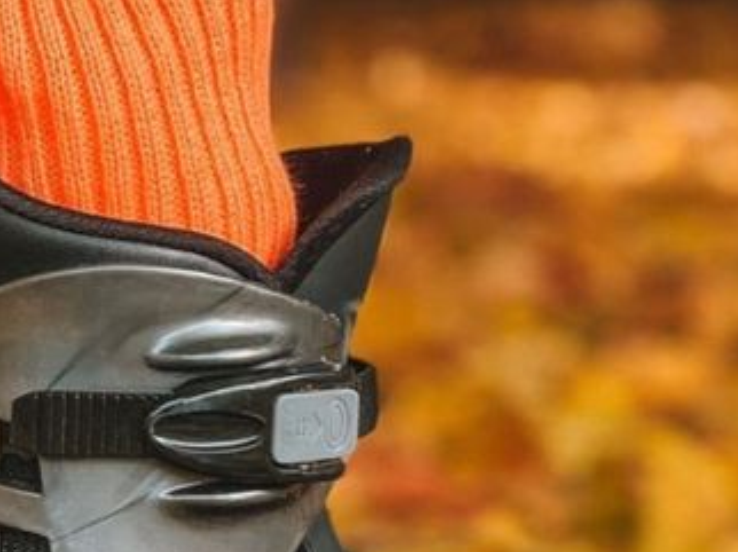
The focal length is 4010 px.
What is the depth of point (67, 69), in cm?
113.4
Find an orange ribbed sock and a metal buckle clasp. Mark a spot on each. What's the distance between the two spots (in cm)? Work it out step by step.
Orange ribbed sock: at (99, 74), depth: about 113.7 cm
Metal buckle clasp: at (264, 427), depth: about 113.9 cm
Difference across the image: about 11.0 cm
Depth difference = 113.9 - 113.7 = 0.2 cm
Total distance = sqrt(difference across the image^2 + depth difference^2) = sqrt(11.0^2 + 0.2^2) = 11.0 cm
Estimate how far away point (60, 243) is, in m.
1.122
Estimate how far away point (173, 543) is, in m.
1.148
